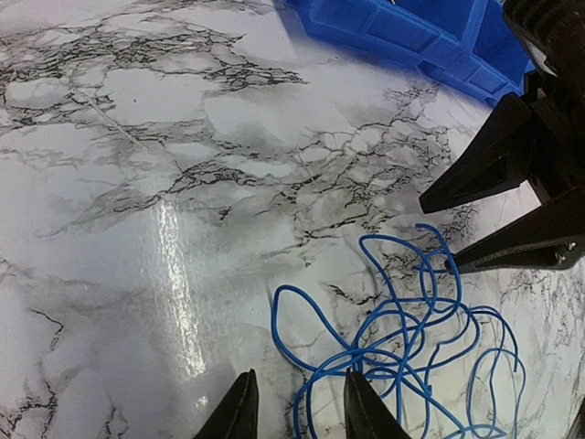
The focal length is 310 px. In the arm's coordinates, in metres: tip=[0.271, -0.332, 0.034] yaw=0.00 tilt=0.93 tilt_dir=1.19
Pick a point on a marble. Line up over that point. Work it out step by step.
Marble: at (202, 157)
Spot straight below the gripper: (273, 380)
Offset right in the image ≈ -0.037 m
Offset up in the image ≈ 0.096 m
Image right, in the arm's axes = (cos(yaw), sin(yaw)) = (cos(0.00), sin(0.00)) = (1.000, 0.000)
Image up, in the arm's axes = (-sin(yaw), cos(yaw)) = (0.000, 1.000)
Move = offset right * image right + offset up * image up = -0.037 * (1.000, 0.000) + 0.096 * (0.000, 1.000) = (-0.037, 0.096) m
Target = tip + move = (0.271, -0.332) + (-0.037, 0.096) = (0.234, -0.236) m
Distance to move = sqrt((-0.037)^2 + 0.096^2) = 0.103 m
Lined up before moving (within 0.02 m)? 0.103 >= 0.02, so no
